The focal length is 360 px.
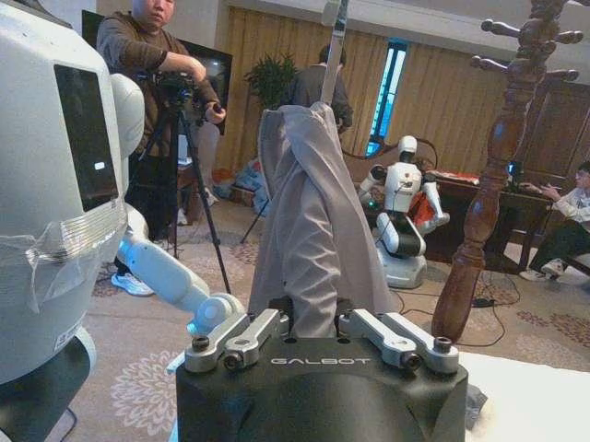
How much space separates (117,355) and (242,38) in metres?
4.293

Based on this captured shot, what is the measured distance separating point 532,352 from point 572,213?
67.13 inches

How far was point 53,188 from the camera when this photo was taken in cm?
32.8

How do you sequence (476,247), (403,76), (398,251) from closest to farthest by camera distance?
(476,247), (398,251), (403,76)

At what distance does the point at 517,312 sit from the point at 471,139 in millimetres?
3067

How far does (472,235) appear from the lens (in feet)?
3.437

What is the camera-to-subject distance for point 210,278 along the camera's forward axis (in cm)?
242.1

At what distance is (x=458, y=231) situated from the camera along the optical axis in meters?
3.439

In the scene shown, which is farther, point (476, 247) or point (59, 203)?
point (476, 247)

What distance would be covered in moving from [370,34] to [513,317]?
3.761 m

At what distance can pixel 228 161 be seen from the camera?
16.664 feet

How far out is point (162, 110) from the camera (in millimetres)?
1783

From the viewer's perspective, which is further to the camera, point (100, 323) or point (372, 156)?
point (372, 156)

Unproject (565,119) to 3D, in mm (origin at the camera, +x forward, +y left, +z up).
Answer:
(4339, -3339, 1287)

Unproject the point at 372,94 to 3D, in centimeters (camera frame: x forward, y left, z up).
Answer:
(485.5, -110.9, 176.4)

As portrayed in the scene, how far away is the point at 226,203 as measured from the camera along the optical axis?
432.2 cm

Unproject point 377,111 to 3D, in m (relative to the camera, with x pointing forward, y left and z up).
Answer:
(4.903, -1.182, 1.540)

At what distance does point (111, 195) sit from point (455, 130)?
17.720ft

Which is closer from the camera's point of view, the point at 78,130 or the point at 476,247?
the point at 78,130

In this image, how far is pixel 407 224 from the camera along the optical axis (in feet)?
9.224

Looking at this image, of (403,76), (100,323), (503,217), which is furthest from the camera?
(403,76)

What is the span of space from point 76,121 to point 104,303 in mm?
1857

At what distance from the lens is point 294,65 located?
466.5 centimetres
